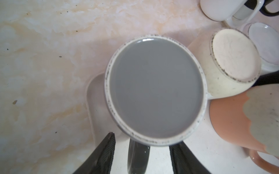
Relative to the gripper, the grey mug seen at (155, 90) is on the right.
